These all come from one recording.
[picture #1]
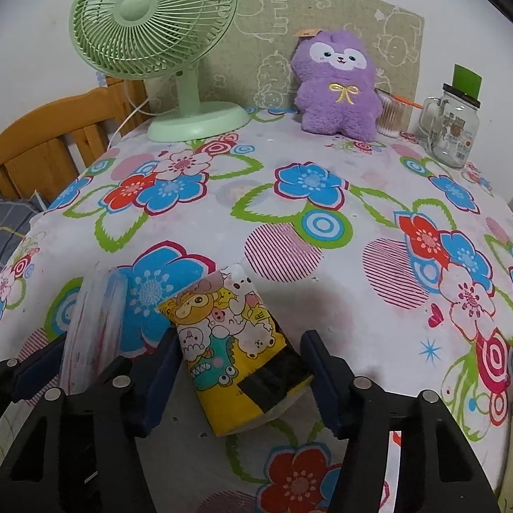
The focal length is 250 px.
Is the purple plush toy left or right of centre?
Right.

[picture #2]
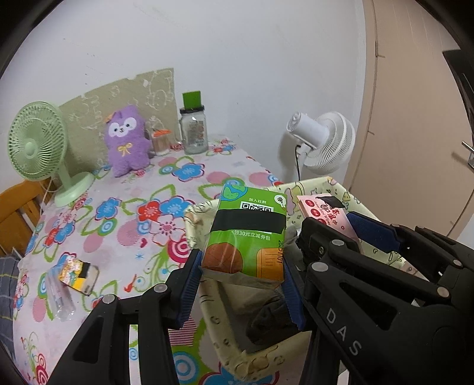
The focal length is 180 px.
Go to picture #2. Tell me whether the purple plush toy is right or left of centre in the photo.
Left.

